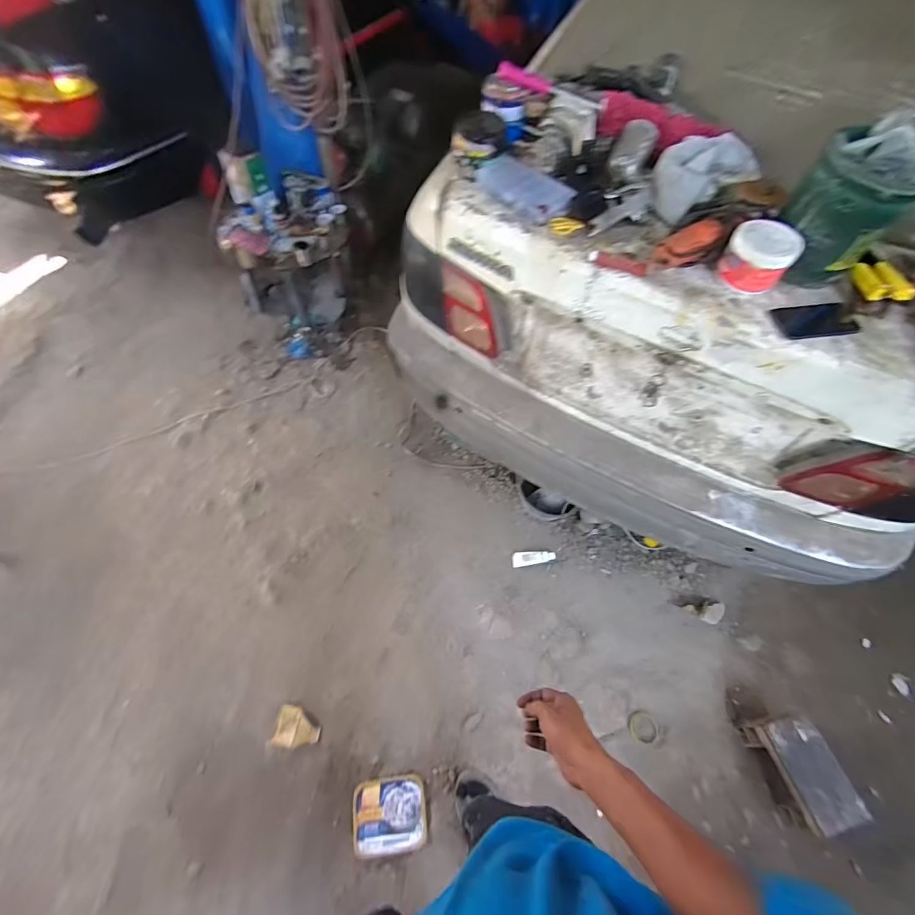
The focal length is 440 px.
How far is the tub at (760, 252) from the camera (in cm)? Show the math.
Edges: (784, 223), (729, 288)
Actual size ≈ 16.0 cm
Apparent size = √((784 − 729)² + (288 − 223)²) = 85 px
Distance = focal length × actual size / apparent size = 440 × 16.0 / 85 = 82.8 cm
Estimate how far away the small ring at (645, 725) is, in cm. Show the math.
Edges: (643, 710), (643, 743)
Actual size ≈ 10.4 cm
Apparent size = 743 − 710 = 33 px
Distance = focal length × actual size / apparent size = 440 × 10.4 / 33 = 138.7 cm
